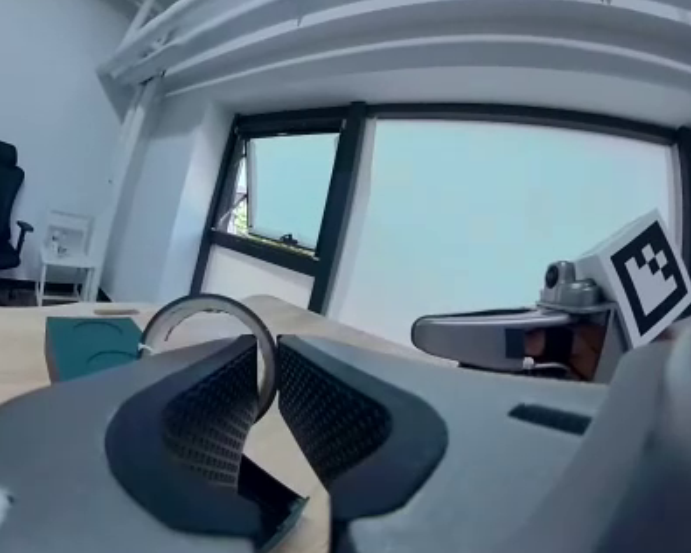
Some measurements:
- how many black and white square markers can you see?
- there's one.
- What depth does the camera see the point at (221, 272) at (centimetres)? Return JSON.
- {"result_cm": 171}
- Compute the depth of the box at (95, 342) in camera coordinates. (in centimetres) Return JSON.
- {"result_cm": 28}
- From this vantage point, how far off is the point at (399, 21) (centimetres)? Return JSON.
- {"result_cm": 86}
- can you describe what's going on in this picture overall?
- a wrist-mounted camera looks out over a light wooden table in a white room with big frosted, dark-framed windows. two dark textured fingertips are in the foreground, with green items on the table around them. another gripper with a black and white square marker on it is off to the right, and a black chair sits in the background on the left.
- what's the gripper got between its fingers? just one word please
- ring
